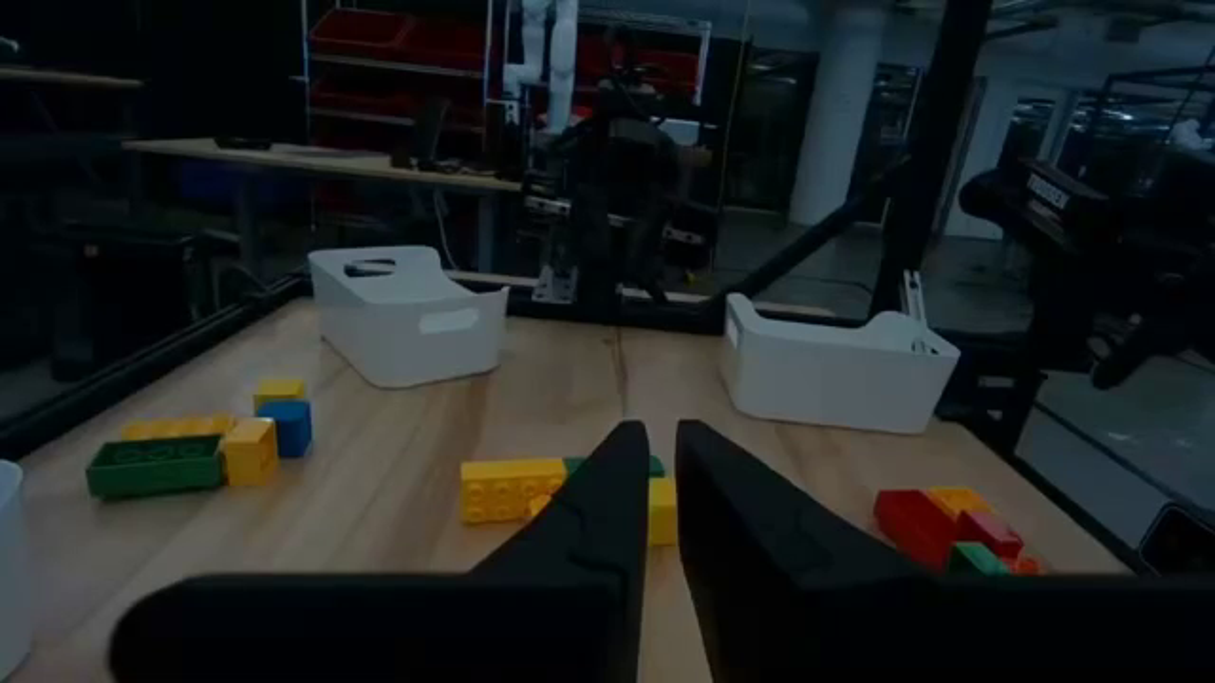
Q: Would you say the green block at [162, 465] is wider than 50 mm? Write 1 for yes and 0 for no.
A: 0
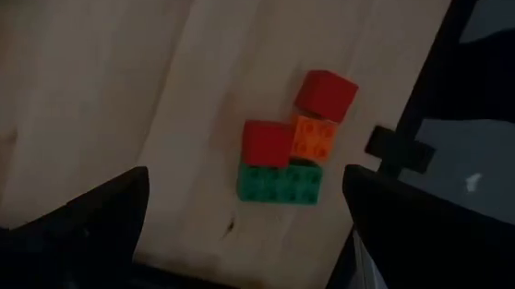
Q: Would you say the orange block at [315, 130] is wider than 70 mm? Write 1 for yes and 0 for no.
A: 0
